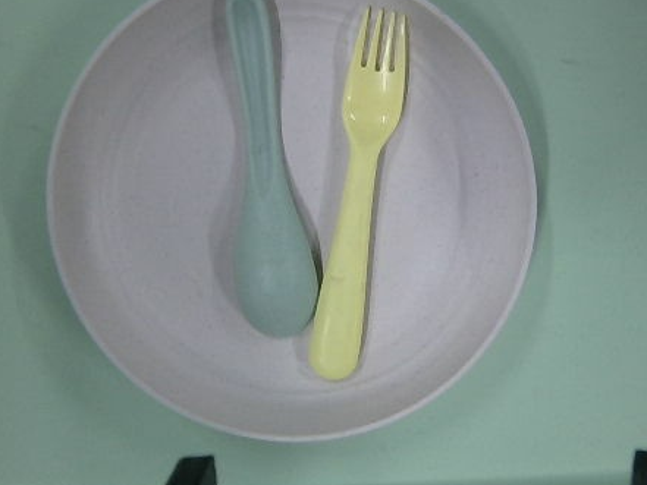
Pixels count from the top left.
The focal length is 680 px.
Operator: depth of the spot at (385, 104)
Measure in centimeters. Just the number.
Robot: 28.2
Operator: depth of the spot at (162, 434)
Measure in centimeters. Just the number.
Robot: 32.2
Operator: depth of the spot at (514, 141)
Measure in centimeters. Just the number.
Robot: 27.8
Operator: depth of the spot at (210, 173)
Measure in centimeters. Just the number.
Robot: 30.1
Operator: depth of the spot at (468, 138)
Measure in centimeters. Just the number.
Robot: 29.0
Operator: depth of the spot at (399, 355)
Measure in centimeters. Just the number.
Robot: 31.3
